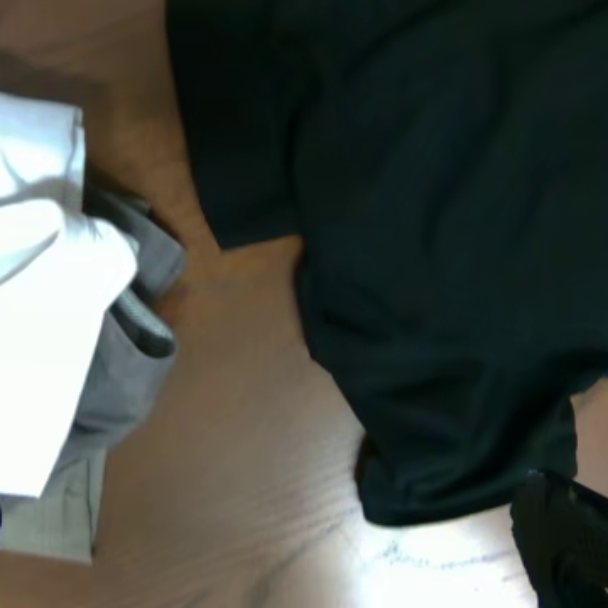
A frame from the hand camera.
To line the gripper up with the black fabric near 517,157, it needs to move 0.18 m right.
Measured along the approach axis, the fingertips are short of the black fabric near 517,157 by 0.31 m.
